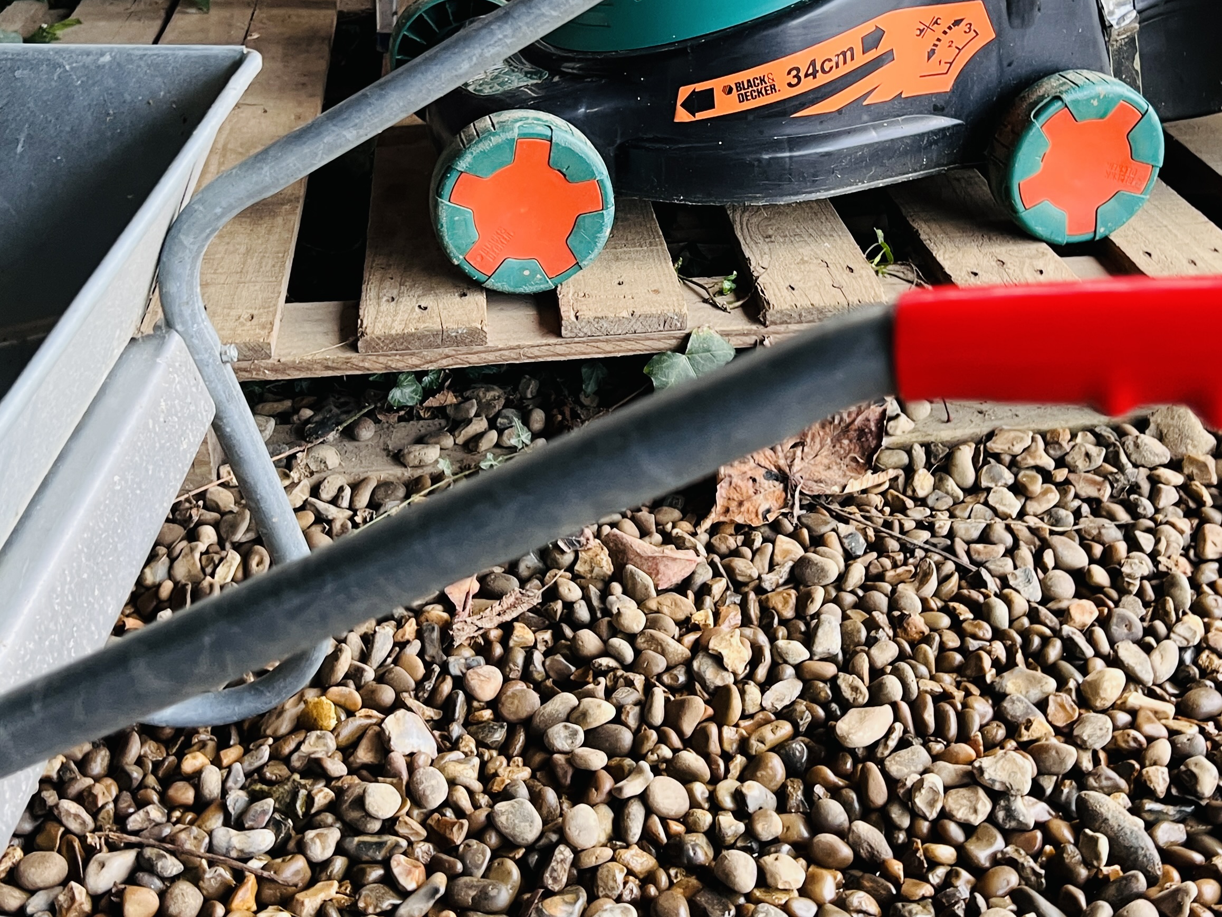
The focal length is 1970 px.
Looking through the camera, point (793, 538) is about 104.2 cm away.
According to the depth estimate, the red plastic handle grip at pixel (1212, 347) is 45.6 cm from the camera.
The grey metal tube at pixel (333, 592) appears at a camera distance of 51.8 cm.
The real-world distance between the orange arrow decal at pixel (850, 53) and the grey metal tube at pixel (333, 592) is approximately 62.6 cm.
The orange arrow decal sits 107.6 cm from the camera.
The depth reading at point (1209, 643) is 97.2 cm.
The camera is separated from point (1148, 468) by 109.8 cm.
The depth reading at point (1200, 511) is 106.6 cm.
